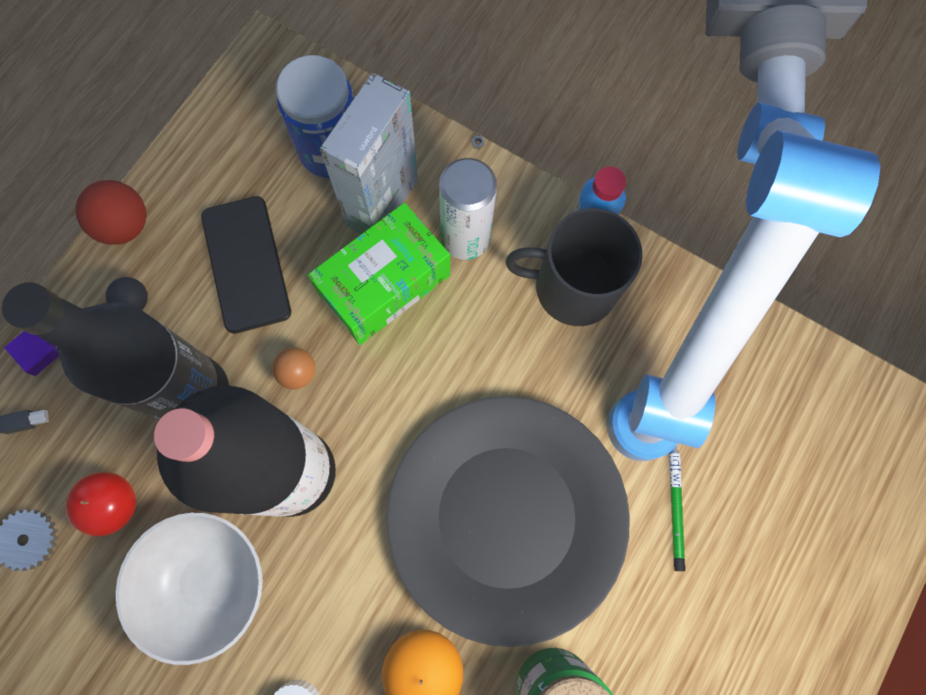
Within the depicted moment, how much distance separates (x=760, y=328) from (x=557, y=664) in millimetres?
406

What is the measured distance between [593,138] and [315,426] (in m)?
1.046

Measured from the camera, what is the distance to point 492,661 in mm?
691

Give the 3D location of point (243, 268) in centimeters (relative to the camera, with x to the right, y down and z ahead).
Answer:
(-23.3, -8.4, 77.2)

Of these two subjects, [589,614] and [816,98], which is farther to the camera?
[816,98]

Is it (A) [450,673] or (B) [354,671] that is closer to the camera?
(A) [450,673]

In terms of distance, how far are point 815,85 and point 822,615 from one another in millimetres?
1275

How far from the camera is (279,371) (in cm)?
71.5

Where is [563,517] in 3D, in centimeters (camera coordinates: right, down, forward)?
(10.0, 16.8, 72.0)

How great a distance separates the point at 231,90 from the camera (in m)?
0.832

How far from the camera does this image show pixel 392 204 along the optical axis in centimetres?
76.6

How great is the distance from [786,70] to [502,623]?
0.571 meters

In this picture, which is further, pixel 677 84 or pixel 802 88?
pixel 677 84

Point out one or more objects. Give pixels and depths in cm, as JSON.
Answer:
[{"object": "bowl", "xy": [188, 588], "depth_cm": 69.9}, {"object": "ball", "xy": [293, 367], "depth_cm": 71.3}]

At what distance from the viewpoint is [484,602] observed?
2.280ft

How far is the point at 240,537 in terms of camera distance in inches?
26.84

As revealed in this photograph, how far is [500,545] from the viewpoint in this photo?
2.338 ft

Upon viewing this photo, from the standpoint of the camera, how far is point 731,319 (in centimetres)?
51.9
